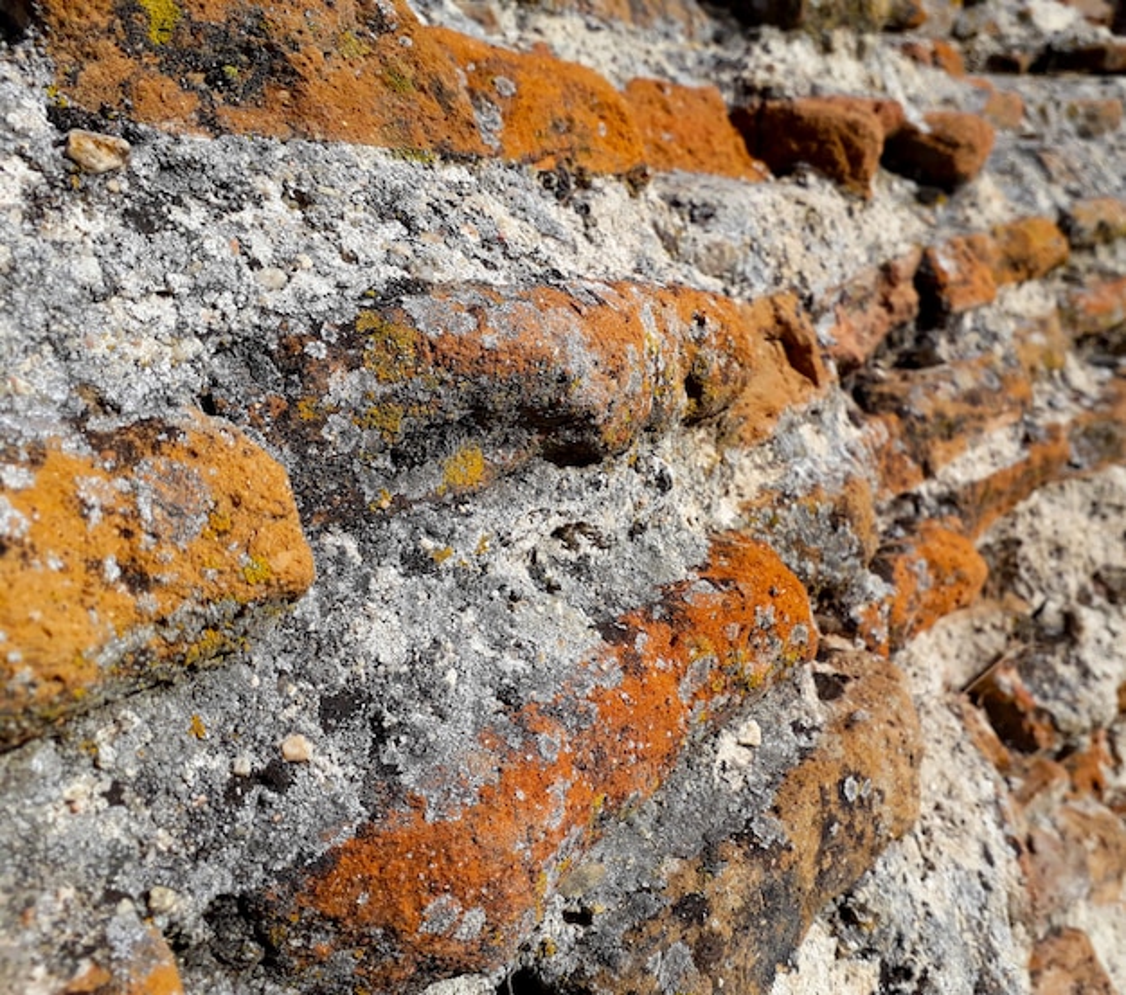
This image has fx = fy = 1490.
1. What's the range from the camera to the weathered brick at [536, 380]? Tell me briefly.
503 mm or so.
